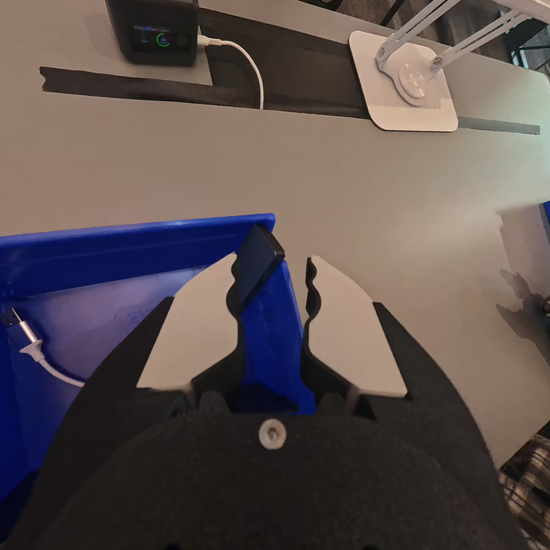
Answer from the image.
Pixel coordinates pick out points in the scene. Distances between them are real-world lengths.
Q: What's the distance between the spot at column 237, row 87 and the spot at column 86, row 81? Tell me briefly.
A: Best guess: 6.1in.
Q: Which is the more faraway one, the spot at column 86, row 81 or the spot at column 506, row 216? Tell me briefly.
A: The farther one is the spot at column 506, row 216.
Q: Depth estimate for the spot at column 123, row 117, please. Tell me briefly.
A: Looks like 9.1in.
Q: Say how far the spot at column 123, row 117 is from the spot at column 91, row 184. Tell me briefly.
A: Around 3.1in.
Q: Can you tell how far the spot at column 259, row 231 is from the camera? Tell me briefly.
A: Somewhere near 6.1in.
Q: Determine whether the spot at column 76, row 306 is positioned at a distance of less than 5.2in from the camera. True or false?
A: False
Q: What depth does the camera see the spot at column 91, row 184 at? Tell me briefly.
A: About 8.4in from the camera.
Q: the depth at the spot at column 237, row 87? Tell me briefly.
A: It's roughly 11.1in from the lens.
